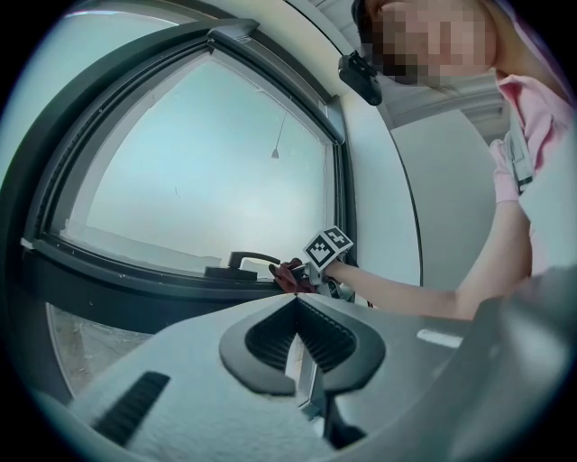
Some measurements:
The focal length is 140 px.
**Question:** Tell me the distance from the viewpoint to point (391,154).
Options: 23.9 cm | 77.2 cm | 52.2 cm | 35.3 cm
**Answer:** 52.2 cm

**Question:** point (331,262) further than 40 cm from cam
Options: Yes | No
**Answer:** No

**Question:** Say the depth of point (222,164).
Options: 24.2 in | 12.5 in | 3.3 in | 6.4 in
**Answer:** 12.5 in

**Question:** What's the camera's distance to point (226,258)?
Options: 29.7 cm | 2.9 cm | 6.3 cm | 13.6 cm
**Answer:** 29.7 cm

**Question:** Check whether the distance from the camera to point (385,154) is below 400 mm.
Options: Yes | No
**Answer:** No

